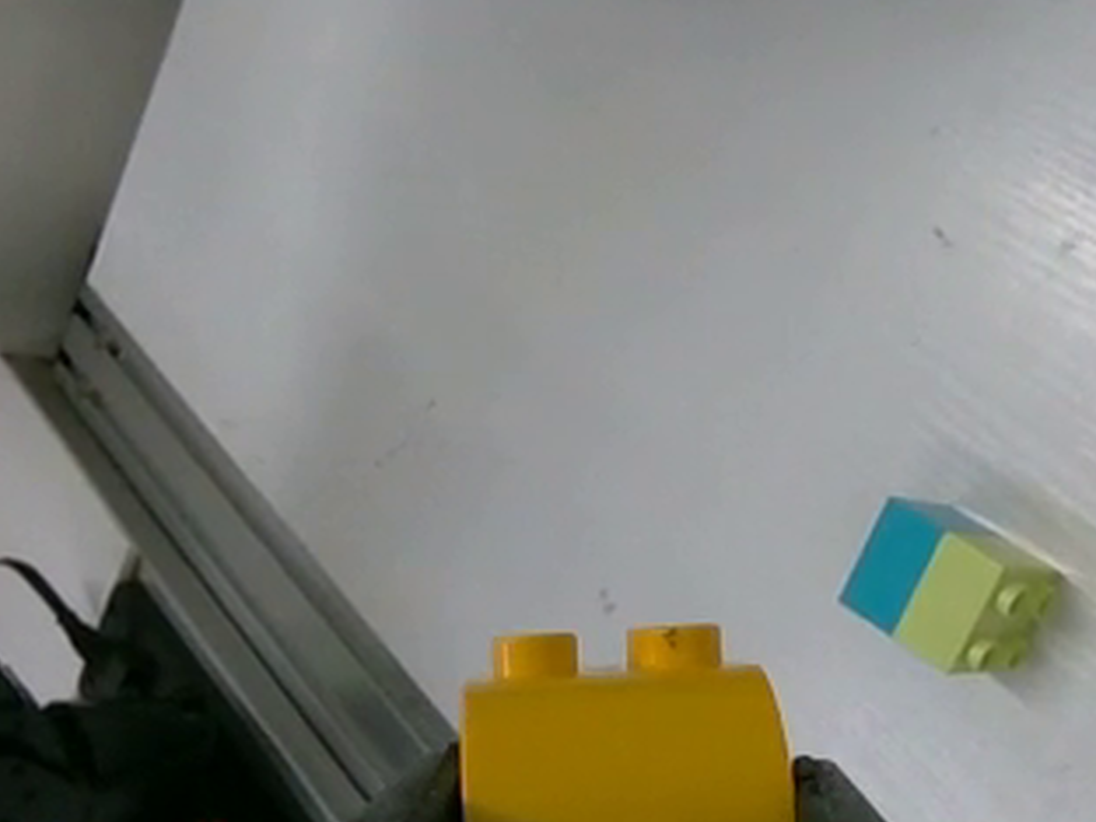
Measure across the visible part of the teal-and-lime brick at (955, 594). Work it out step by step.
Real size ≈ 4.9 cm
Opposite edges: (871, 542), (1032, 641)
Size in the image = √((1032 − 871)² + (641 − 542)²) = 189 px
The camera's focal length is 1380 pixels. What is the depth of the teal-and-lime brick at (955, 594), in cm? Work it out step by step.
Distance from the camera = focal length × real size / size in the image = 1380 × 4.9 / 189 = 35.8 cm
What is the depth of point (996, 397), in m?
0.372
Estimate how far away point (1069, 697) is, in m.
0.357
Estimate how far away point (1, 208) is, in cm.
69.8
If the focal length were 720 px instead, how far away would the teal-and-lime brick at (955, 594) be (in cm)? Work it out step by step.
Distance from the camera = focal length × real size / size in the image = 720 × 4.9 / 189 = 18.7 cm
